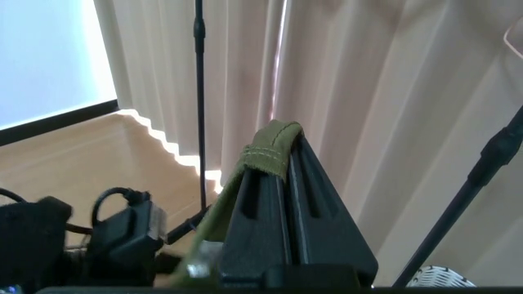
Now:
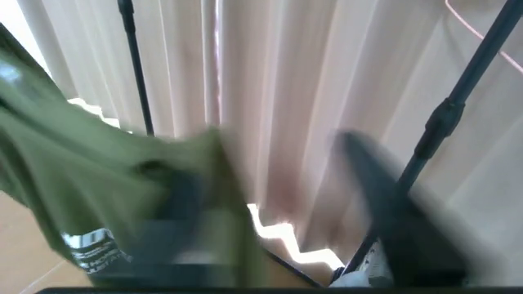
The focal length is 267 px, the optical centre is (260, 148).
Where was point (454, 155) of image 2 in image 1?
[508, 190]
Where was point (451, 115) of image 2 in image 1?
[509, 144]
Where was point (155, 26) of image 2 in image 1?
[221, 49]
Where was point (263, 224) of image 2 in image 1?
hidden
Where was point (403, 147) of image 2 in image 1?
[451, 177]
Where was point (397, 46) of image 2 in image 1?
[451, 79]
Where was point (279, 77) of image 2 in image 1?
[330, 101]
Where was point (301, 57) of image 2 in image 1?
[355, 84]
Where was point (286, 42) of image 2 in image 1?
[341, 70]
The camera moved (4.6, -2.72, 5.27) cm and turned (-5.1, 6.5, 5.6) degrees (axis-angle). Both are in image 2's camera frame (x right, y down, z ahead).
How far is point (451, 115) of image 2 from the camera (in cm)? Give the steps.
Match in image 1: (509, 144)
Lens distortion: small
Corrected for the turn = (509, 144) rotated by (5.1, -6.5, -5.6) degrees = (457, 101)
Parallax in y = 101 - 115 = -14 px
Pixels from centre = 101 - 148 = -47 px
Depth = (focal length * move down - pixels from centre * move ahead) / parallax = (267 * (-2.72) - (-47) * 5.27) / (-14) = (-726.24 - (-247.69)) / (-14) = -478.55 / (-14) = 34.2 cm
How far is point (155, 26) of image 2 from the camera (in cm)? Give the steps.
Match in image 1: (221, 49)
Lens distortion: small
Corrected for the turn = (221, 49) rotated by (5.1, -6.5, -5.6) degrees = (176, 24)
Parallax in x = 176 - 155 = 21 px
Pixels from centre = 176 - 260 = -84 px
Depth = (focal length * move right - pixels from centre * move ahead) / parallax = (267 * 4.6 - (-84) * 5.27) / 21 = (1228.2 - (-442.68)) / 21 = 1670.88 / 21 = 79.6 cm
